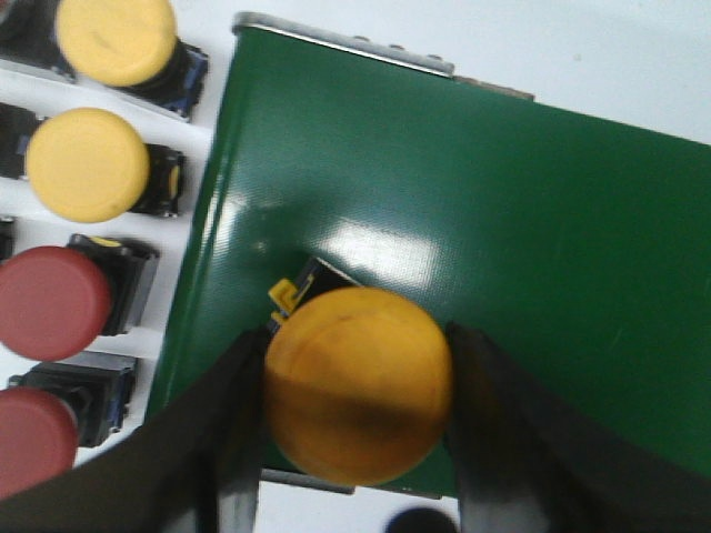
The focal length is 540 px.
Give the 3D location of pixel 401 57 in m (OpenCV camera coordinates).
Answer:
(0.016, -0.066, 0.195)

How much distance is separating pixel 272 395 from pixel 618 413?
0.505ft

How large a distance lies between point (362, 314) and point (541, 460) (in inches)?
1.84

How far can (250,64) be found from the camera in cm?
19.1

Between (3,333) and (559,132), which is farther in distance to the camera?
(559,132)

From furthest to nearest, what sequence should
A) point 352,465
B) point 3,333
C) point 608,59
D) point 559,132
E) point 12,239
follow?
point 608,59 → point 12,239 → point 559,132 → point 3,333 → point 352,465

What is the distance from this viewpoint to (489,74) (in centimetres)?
26.9

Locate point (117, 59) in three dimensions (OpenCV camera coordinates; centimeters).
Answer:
(-7.8, -6.0, 18.0)

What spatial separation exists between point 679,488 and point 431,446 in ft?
0.18

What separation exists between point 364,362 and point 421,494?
117 mm

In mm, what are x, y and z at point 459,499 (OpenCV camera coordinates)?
(21, 53, 113)

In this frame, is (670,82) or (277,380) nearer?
(277,380)

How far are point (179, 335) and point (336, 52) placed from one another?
113mm

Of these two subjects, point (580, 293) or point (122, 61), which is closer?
point (122, 61)

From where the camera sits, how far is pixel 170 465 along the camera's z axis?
0.221ft

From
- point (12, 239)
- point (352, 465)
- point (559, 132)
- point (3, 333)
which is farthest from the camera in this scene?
point (12, 239)

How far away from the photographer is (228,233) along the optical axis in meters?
0.19

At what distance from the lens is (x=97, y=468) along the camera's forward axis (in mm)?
68

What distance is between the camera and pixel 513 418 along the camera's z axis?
0.282ft

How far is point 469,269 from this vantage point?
201 mm

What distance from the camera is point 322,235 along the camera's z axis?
19.5 cm

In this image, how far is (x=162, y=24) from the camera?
181 millimetres

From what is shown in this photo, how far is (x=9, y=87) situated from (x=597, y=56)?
0.28 metres
